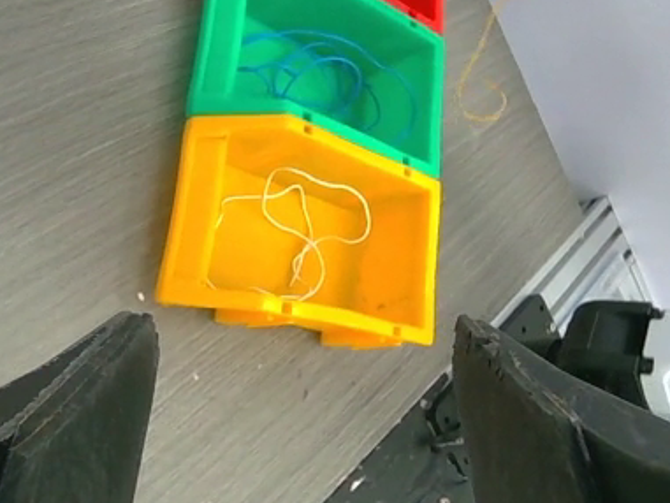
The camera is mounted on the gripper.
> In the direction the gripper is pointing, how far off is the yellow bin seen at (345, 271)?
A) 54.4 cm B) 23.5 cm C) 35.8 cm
B
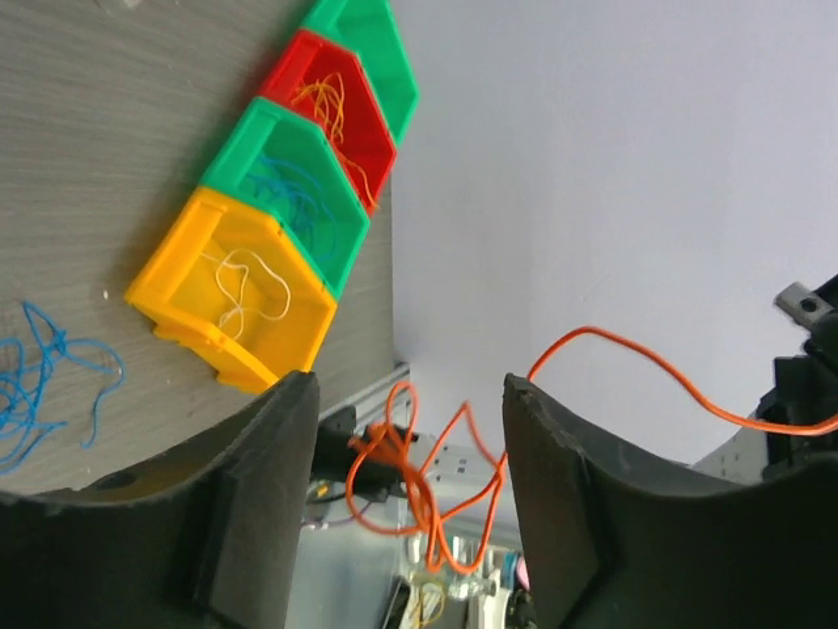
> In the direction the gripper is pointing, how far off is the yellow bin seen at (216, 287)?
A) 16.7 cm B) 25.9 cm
B
